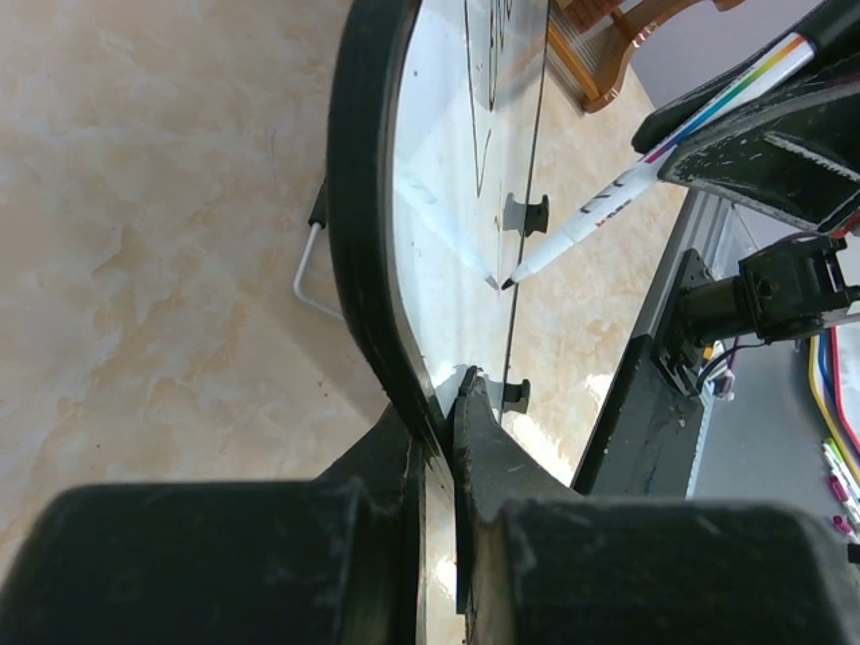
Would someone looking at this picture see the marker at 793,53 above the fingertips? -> Yes.
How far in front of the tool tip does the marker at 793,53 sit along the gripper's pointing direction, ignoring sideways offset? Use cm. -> 9.0
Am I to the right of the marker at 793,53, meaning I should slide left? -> No.
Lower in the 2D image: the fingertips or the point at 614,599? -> The point at 614,599.
